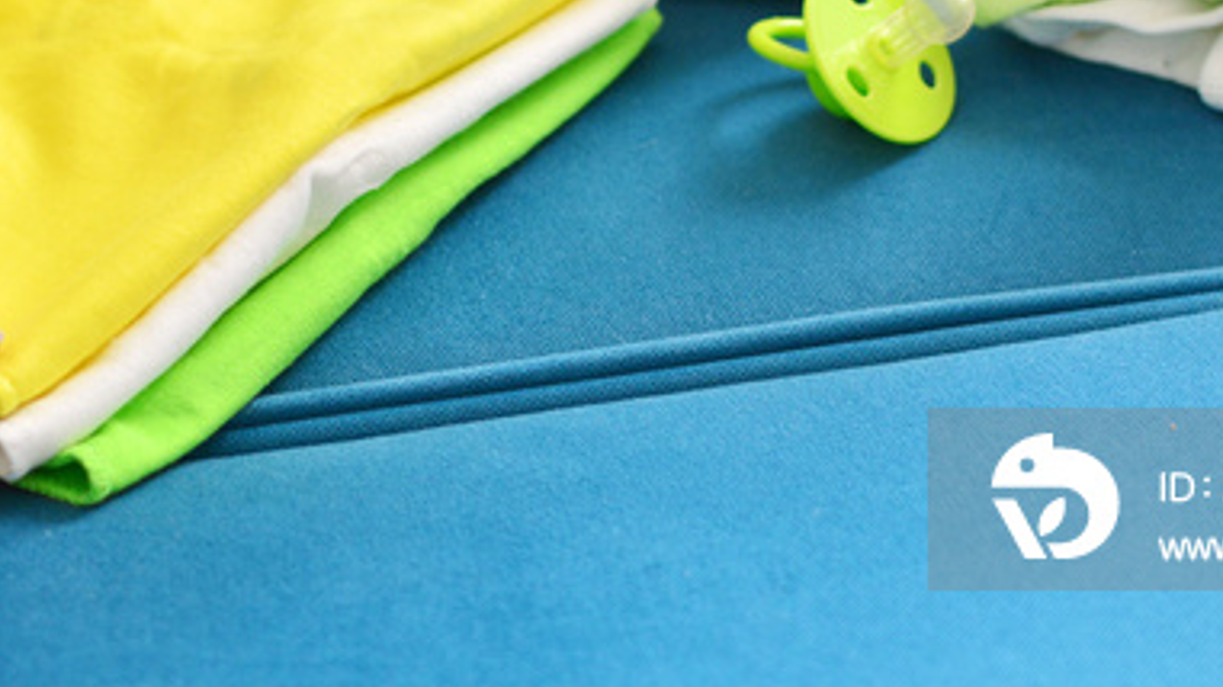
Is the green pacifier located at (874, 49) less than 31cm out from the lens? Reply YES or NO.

NO

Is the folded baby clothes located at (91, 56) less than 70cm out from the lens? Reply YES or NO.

YES

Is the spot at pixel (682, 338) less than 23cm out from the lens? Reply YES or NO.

NO

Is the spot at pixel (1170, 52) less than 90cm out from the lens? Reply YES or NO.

YES

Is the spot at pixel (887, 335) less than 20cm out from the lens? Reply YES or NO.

NO

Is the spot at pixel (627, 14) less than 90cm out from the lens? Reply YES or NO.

YES

